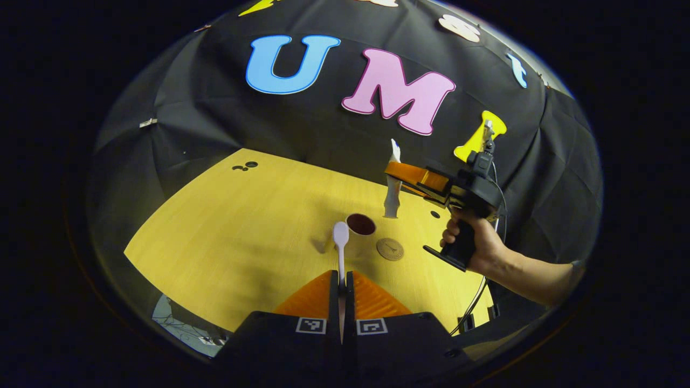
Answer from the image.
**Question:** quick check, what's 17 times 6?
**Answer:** 17 times 6 is 102.

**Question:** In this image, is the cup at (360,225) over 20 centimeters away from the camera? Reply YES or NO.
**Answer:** YES

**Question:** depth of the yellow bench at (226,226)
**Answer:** Approx. 36.0 centimeters

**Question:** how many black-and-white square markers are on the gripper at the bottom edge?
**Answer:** There are two square markers on the gripper.

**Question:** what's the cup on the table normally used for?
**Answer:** Holding a drink

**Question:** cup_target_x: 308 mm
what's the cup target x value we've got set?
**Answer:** The cup target x is 308 mm.

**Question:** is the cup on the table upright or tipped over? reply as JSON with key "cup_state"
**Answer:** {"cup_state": "upright"}

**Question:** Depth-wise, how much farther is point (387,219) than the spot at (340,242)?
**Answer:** Approx. 44.4 centimeters

